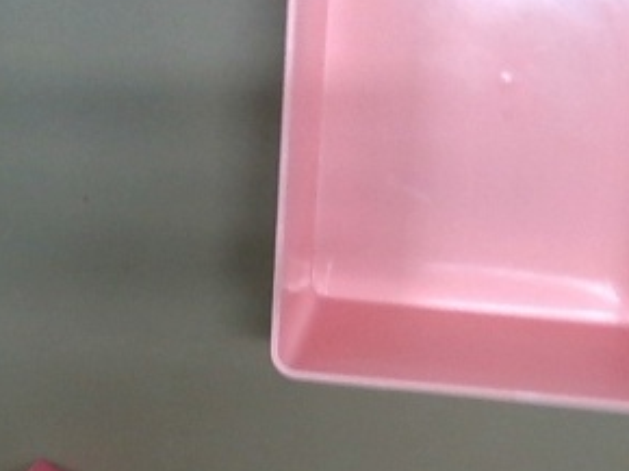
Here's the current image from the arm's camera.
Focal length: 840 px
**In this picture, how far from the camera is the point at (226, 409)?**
59 cm.

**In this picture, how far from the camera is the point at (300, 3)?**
43 cm.

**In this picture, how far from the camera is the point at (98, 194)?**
56 cm.

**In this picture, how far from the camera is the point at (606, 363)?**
49 cm.

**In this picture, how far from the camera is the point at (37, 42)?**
53 cm.

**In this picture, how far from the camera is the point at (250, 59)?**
52 cm.

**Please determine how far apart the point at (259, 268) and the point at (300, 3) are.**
19 cm.

